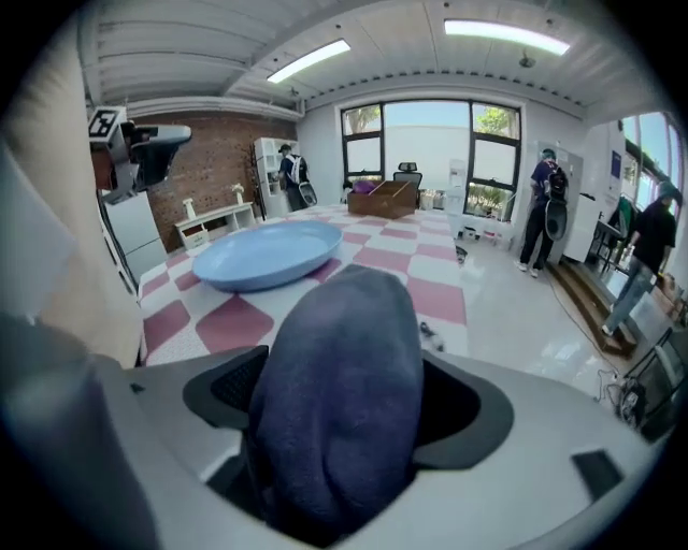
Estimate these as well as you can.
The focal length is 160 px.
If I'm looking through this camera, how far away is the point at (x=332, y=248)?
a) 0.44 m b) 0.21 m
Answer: b)
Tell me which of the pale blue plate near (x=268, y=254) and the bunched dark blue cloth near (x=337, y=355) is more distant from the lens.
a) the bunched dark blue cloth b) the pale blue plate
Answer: b)
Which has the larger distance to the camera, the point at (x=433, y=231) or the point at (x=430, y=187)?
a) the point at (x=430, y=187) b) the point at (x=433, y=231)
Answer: a)
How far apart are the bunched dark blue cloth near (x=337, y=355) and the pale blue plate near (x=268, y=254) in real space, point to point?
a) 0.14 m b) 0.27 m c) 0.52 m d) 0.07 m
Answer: b)
